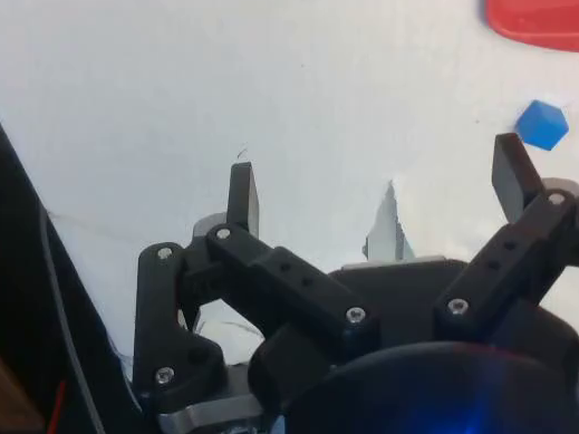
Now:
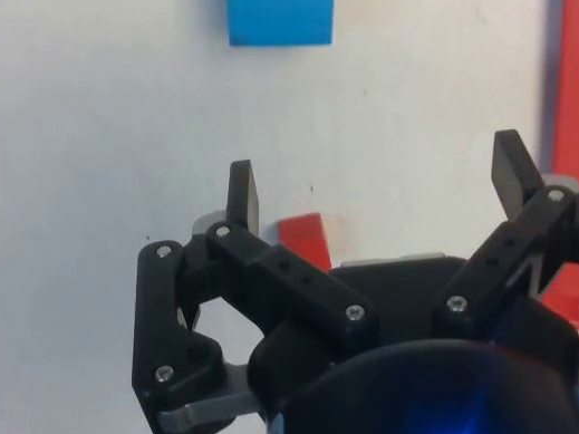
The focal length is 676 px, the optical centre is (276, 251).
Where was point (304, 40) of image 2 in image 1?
out of view
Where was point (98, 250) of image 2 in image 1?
out of view
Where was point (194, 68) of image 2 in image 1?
out of view
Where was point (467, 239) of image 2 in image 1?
out of view
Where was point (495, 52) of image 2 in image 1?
out of view
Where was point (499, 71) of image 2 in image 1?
out of view
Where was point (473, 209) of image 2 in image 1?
out of view
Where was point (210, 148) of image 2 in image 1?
out of view
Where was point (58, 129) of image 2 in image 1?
out of view
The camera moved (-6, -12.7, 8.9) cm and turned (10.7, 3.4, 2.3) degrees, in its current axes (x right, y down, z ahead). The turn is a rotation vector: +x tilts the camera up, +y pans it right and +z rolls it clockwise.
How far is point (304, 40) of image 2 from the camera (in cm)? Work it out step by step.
In image 1: out of view, so can't triangulate
Depth by eye: about 33.4 cm
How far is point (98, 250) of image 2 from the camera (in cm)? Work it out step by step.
In image 1: out of view, so can't triangulate
Depth by eye: about 46.2 cm
